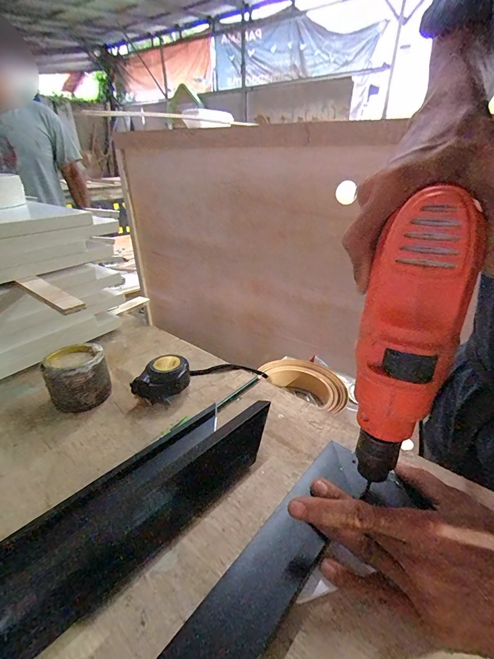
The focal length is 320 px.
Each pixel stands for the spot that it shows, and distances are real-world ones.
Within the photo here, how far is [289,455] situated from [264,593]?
0.137 m

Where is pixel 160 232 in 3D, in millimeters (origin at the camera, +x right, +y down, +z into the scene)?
(-358, -399, 1331)

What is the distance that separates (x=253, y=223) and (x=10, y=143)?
106.2cm

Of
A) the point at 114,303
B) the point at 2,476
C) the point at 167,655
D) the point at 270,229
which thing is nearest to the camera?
the point at 167,655

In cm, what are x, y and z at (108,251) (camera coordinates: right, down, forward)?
(-23.9, -13.4, 55.9)

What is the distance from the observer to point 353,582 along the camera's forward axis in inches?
9.11

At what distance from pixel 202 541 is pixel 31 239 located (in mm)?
438

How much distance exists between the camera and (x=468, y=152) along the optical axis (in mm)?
212

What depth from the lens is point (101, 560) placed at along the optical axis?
0.811 feet

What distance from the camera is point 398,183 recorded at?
0.719 ft

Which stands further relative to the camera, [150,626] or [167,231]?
[167,231]

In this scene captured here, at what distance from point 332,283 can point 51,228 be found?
2.766 ft

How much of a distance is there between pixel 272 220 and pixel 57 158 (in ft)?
3.344

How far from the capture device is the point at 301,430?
0.378 m

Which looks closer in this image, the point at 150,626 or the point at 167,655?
the point at 167,655

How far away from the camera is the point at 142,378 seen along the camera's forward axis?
1.340ft

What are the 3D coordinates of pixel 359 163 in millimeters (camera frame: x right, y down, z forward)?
(305, -451, 876)

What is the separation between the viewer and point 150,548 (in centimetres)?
26.2

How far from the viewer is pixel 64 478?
1.056ft

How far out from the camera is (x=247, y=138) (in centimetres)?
100.3

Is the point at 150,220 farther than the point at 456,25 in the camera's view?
Yes

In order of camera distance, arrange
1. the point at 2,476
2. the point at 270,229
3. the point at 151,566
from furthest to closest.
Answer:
the point at 270,229, the point at 2,476, the point at 151,566

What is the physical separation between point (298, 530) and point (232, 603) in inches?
2.73
